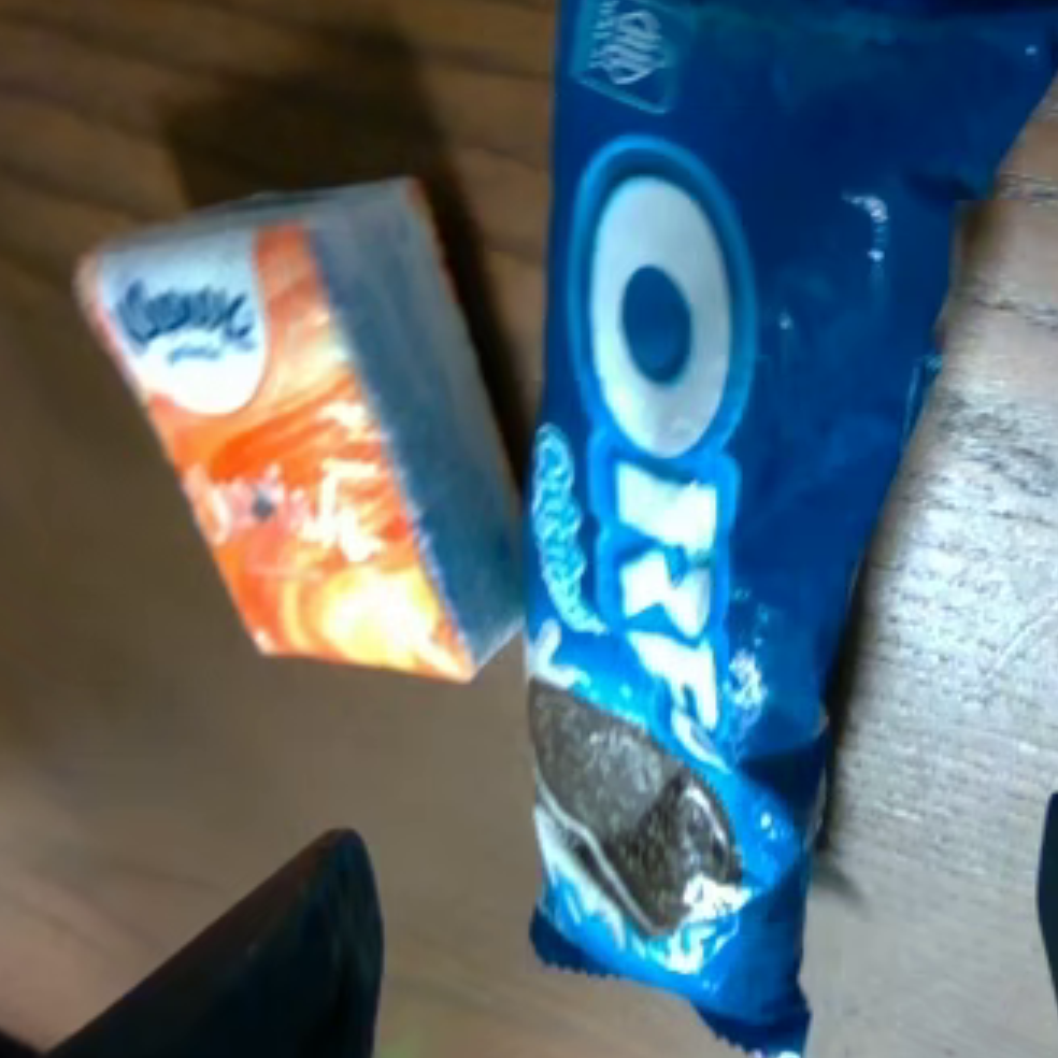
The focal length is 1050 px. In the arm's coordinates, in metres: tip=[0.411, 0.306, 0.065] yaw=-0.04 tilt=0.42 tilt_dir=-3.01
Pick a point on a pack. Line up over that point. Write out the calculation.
Pack: at (724, 524)
Spot straight below the gripper: (819, 654)
Error right in the picture ≈ -0.010 m
Error up in the picture ≈ 0.019 m
Picture right, in the arm's axes = (cos(yaw), sin(yaw)) = (cos(-0.04), sin(-0.04)) = (0.999, -0.040)
Picture up, in the arm's axes = (-sin(yaw), cos(yaw)) = (0.040, 0.999)
Move = error right × picture right + error up × picture up = -0.010 × (0.999, -0.040) + 0.019 × (0.040, 0.999) = (-0.009, 0.019) m
Target = tip + move = (0.411, 0.306) + (-0.009, 0.019) = (0.402, 0.325) m
Distance to move = √((-0.009)² + 0.019²) = 0.021 m
Lined up already (within 0.02 m)? 0.021 ≥ 0.02, so no
